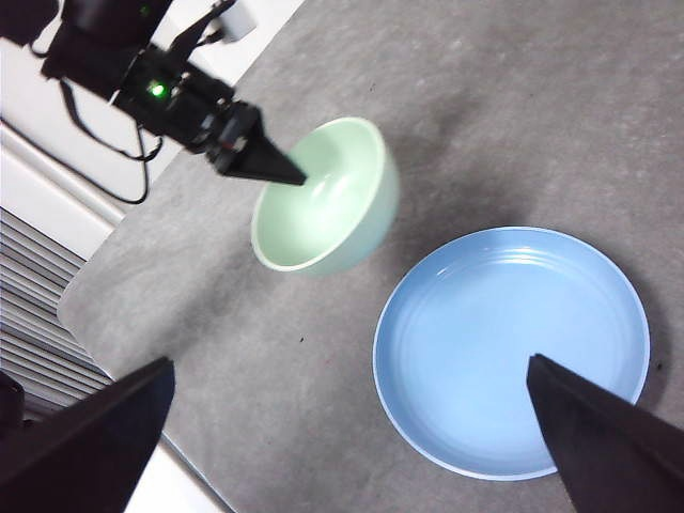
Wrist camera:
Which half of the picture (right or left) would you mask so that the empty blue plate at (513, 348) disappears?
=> Right
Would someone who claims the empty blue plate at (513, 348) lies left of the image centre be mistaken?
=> Yes
